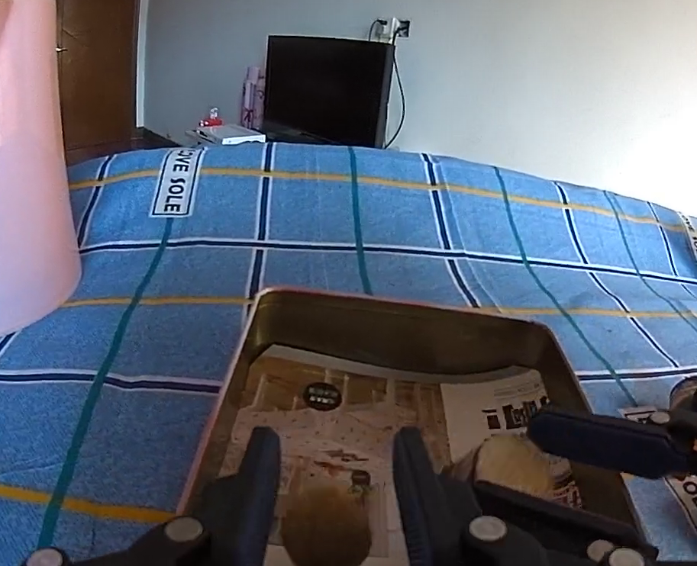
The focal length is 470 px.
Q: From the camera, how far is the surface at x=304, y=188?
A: approximately 0.404 metres
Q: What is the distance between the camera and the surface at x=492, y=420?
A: approximately 0.220 metres
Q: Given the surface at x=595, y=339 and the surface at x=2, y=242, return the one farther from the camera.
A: the surface at x=595, y=339
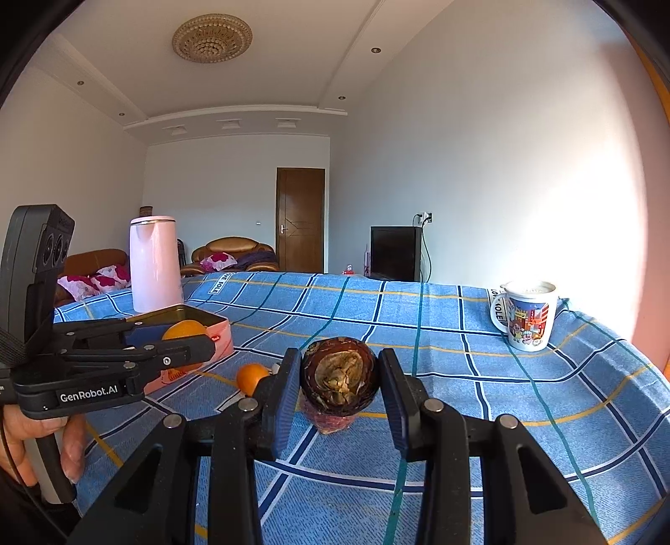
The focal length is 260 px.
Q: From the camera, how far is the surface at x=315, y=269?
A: approximately 4.818 metres
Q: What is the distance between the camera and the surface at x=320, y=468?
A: approximately 0.154 metres
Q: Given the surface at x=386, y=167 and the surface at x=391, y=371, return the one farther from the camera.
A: the surface at x=386, y=167
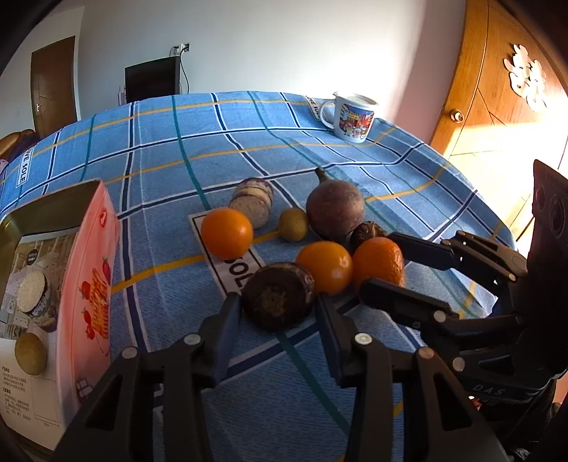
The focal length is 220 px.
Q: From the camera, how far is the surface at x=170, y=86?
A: approximately 1.092 metres
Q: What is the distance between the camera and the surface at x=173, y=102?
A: approximately 0.295 metres
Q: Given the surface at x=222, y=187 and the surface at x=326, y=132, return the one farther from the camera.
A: the surface at x=326, y=132
